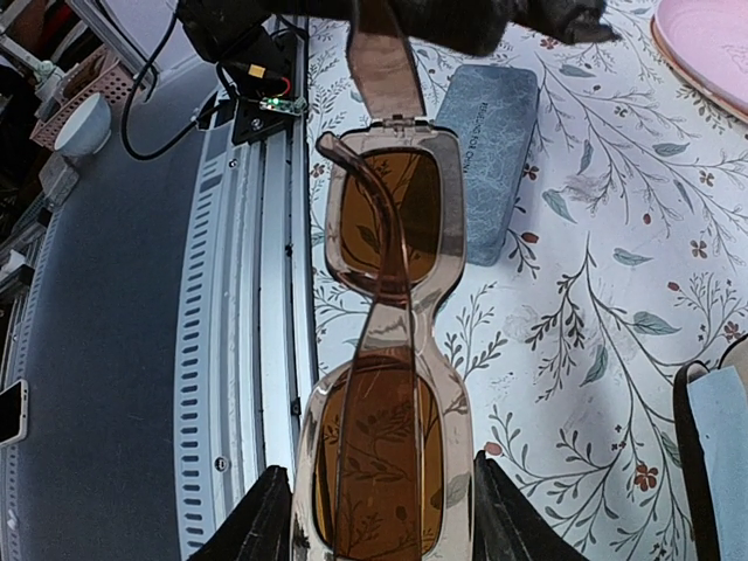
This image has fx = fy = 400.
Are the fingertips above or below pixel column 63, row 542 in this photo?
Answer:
above
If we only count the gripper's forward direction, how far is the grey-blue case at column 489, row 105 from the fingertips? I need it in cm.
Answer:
22.0 cm
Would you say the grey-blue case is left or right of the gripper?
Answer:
right
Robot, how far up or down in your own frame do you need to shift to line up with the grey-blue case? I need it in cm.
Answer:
up 8.8 cm
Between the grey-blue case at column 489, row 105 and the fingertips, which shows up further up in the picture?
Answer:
the grey-blue case at column 489, row 105
